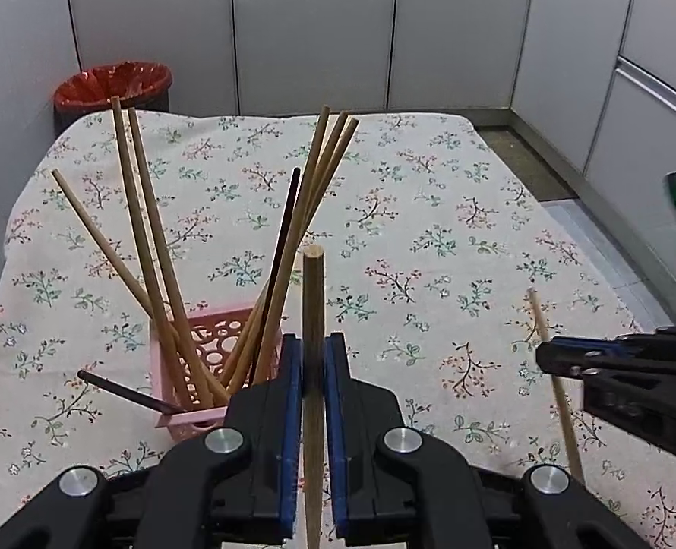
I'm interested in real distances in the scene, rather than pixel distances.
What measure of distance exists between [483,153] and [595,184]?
0.561 meters

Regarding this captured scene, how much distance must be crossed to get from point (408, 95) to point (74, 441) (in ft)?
3.766

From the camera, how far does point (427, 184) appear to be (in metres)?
0.540

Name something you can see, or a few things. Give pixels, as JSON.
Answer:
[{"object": "leaning sticks", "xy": [140, 219]}, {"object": "pink holder", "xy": [219, 418]}]

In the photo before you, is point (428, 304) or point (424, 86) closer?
point (428, 304)

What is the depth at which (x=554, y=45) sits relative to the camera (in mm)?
1000

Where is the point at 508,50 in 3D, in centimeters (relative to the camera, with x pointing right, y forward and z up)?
(48.6, 113.9, 61.3)

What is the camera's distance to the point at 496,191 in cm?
54.1

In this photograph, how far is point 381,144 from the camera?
60.0 cm

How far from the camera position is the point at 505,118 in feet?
4.256

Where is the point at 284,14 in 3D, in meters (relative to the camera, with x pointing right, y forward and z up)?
(-0.120, 0.965, 0.602)

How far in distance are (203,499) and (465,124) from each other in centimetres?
68.6

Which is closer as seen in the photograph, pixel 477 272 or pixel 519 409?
pixel 519 409

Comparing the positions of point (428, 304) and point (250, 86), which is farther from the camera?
point (250, 86)

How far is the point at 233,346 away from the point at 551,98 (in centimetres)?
112.2

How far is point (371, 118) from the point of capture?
655 mm

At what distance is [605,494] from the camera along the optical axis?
0.274 metres

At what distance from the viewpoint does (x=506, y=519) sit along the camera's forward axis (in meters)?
0.067
